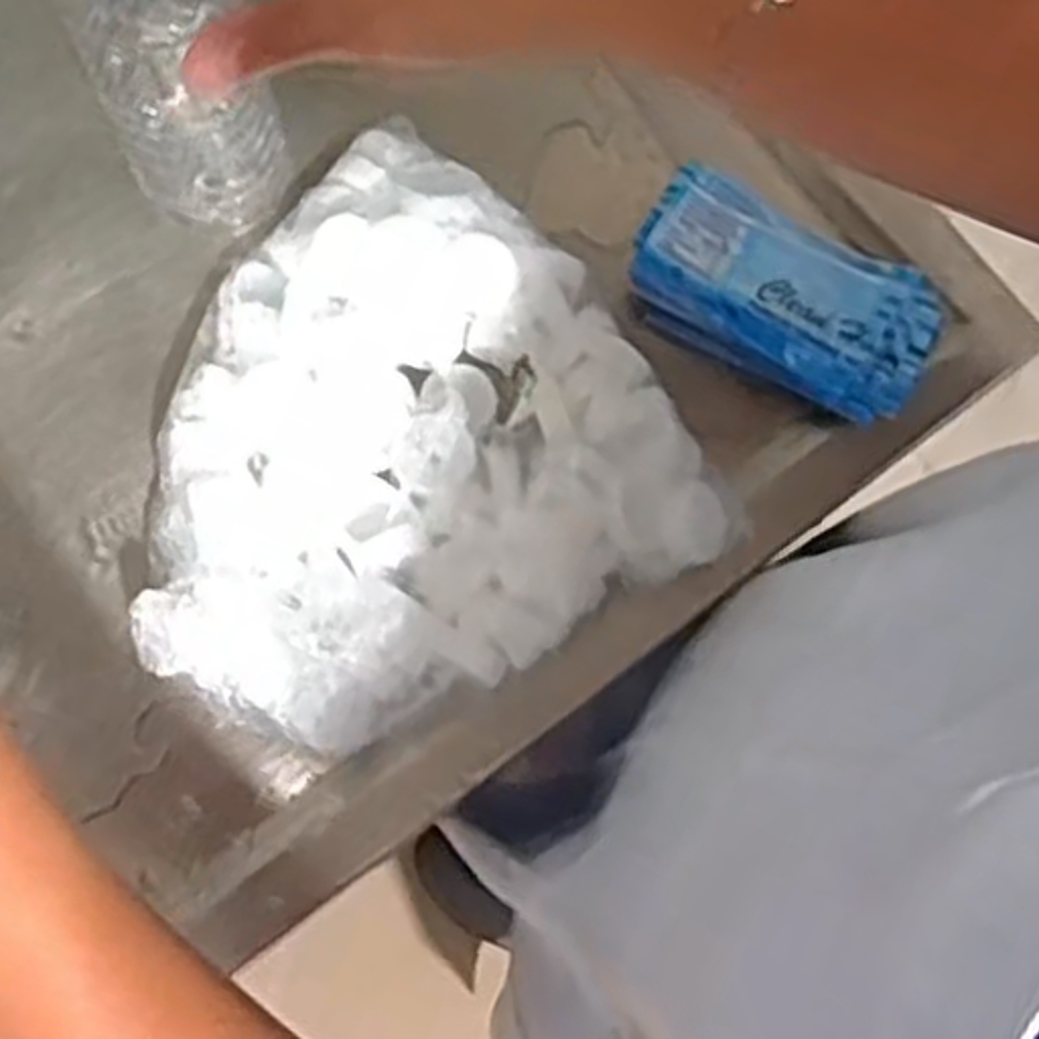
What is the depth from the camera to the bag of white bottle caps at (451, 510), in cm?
50.9
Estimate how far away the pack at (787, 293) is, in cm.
53.4
